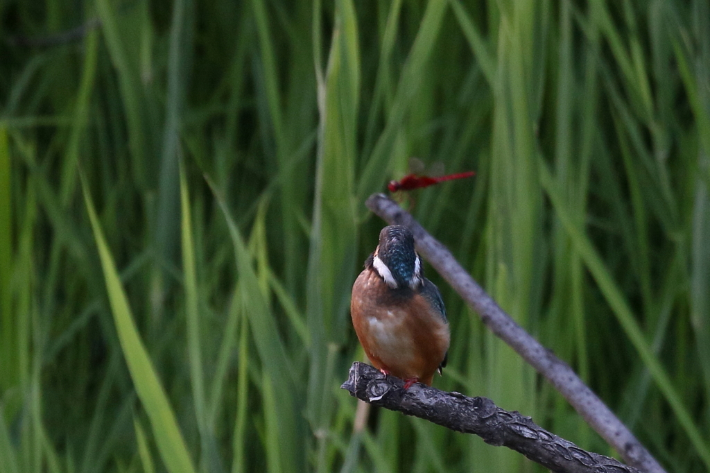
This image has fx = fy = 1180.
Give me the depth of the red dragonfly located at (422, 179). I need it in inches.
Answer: 22.5 in.
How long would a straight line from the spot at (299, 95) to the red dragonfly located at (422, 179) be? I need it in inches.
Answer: 8.1 in.
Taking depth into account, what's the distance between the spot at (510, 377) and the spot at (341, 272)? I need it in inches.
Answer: 3.4 in.
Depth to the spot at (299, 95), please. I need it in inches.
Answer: 29.7 in.
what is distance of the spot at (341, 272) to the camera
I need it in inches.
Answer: 18.8 in.
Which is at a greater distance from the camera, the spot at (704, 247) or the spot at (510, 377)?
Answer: The spot at (704, 247).
